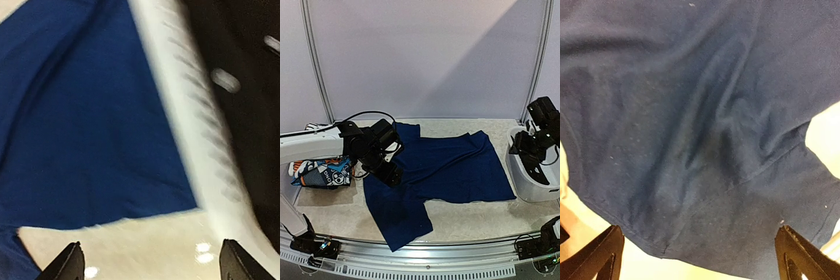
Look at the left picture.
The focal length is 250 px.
- In this camera frame, is the black garment at x=279, y=99 above or below where the gripper is pointing, i.e. should it move up or down?
- Up.
- Distance, please: fingertips to the white tub at x=170, y=99.
- 8.6 centimetres.
- How far must you still advance to be level with the black garment at x=279, y=99?
- 17.6 centimetres.
- Tell me which way, left or right, the TCP should go for the black garment at x=279, y=99.
- Right.
